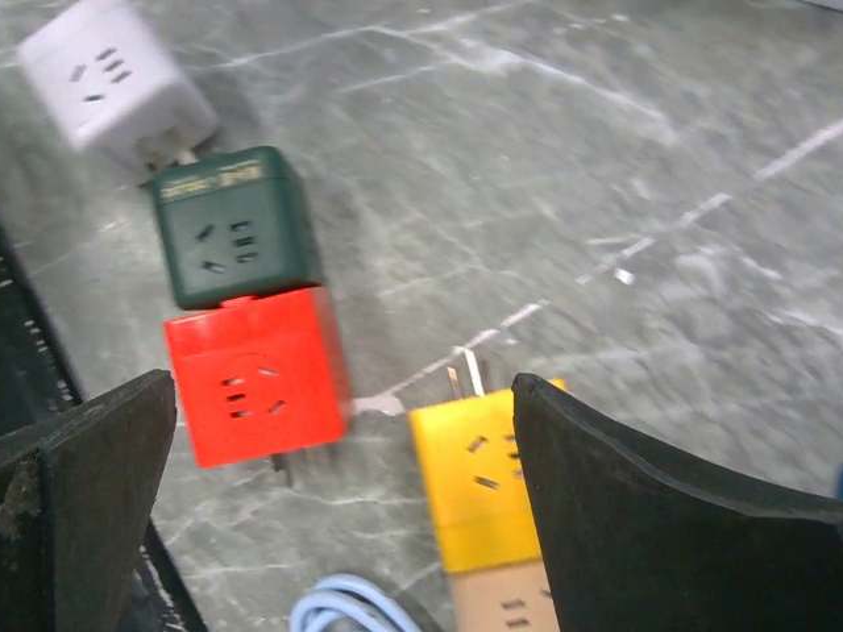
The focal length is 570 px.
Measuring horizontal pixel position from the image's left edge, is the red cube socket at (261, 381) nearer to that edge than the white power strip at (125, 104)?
No.
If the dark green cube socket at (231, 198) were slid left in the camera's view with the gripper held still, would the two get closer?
No.
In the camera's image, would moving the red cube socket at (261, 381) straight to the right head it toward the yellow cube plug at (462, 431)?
Yes.
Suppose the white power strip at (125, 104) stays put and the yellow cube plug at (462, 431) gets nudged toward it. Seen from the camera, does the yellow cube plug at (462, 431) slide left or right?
Left.
